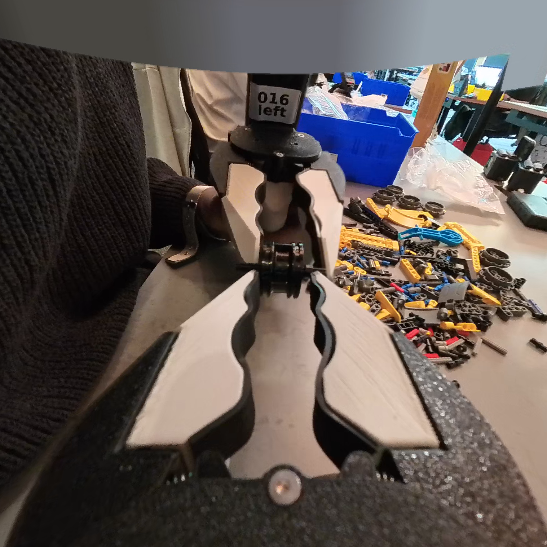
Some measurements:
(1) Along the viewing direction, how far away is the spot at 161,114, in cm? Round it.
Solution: 91 cm
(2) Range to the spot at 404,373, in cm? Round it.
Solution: 8 cm
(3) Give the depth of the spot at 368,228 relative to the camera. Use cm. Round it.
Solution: 42 cm
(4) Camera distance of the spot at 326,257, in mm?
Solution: 169 mm
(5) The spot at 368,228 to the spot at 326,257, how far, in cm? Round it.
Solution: 28 cm
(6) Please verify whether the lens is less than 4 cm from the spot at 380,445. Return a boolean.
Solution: false
